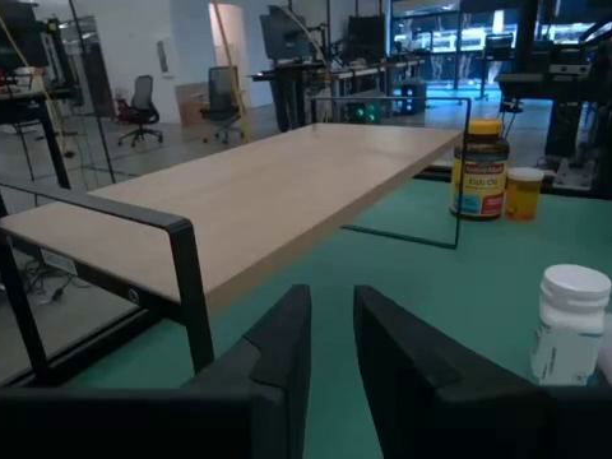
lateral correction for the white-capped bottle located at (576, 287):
Right.
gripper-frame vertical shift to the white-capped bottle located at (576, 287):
3 inches down.
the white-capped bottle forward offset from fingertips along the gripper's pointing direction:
6 inches.
